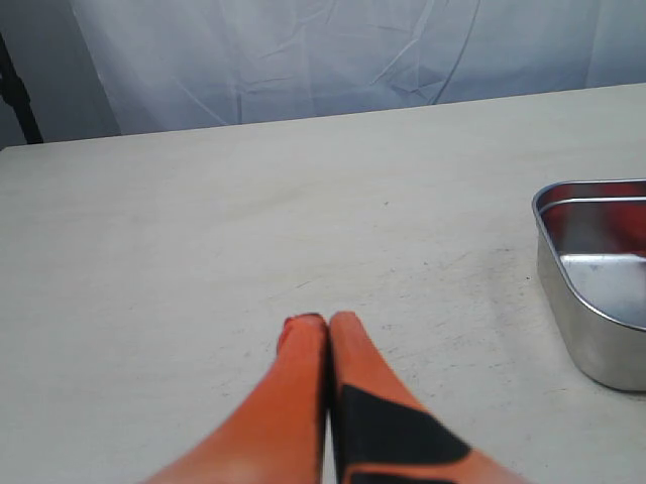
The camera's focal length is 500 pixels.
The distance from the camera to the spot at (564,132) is 56 centimeters.
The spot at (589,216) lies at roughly 37 centimeters from the camera.
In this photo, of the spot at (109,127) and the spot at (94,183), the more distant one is the spot at (109,127).
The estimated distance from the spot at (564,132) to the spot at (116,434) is 52 centimeters.
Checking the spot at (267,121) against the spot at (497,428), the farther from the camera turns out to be the spot at (267,121).
